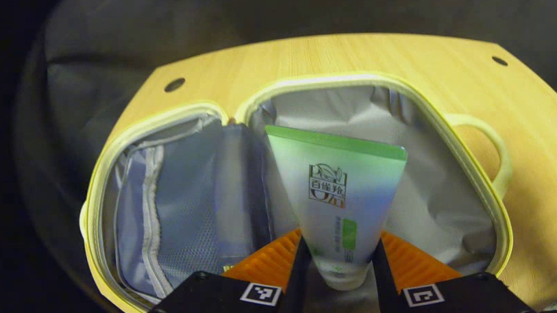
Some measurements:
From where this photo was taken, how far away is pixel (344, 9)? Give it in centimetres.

Around 37.6 centimetres.

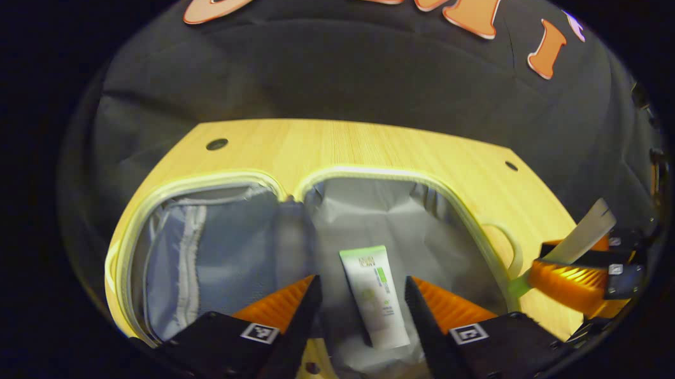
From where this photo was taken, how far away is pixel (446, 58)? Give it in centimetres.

Around 33.8 centimetres.

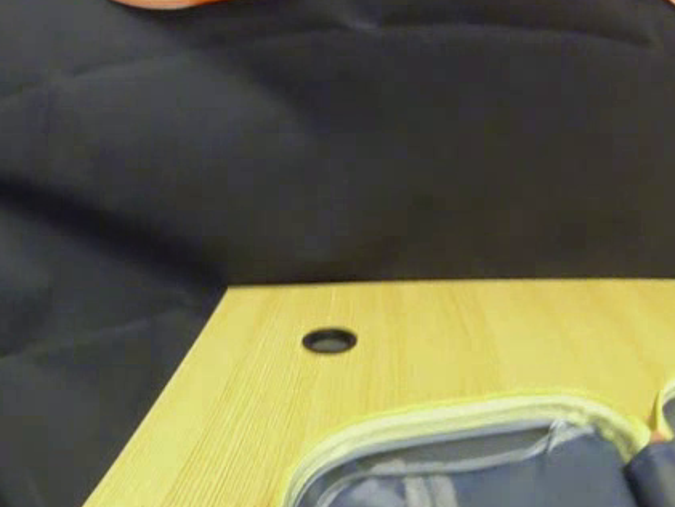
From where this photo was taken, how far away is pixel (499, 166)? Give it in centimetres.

Around 55.0 centimetres.

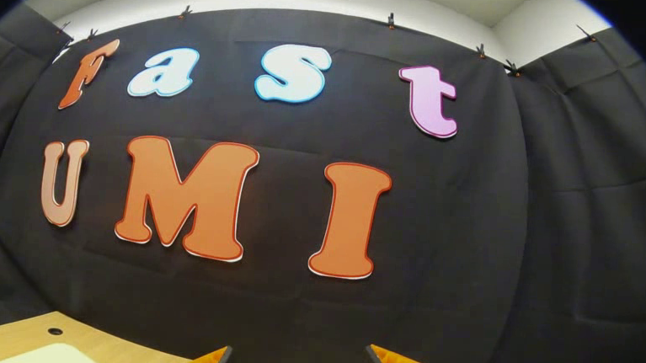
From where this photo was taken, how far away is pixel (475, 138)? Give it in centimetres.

Around 72.4 centimetres.

